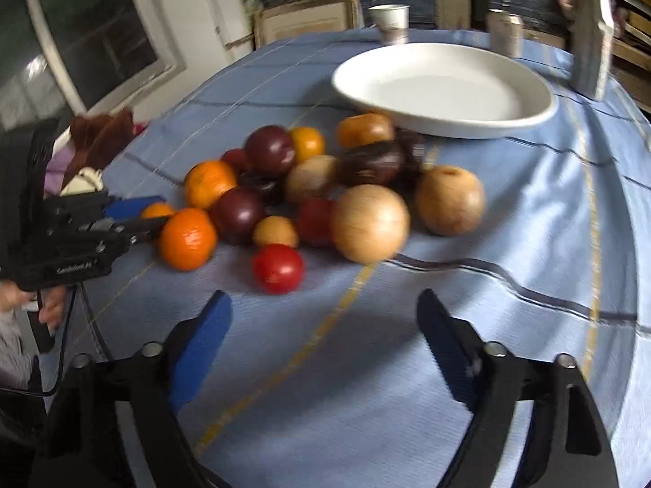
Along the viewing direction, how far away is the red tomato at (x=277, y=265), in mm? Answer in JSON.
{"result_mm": 146}

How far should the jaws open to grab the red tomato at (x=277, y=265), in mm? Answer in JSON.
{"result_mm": 28}

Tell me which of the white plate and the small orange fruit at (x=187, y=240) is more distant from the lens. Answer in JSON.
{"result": "white plate"}

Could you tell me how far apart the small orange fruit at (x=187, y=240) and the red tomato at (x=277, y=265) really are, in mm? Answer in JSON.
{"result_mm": 69}

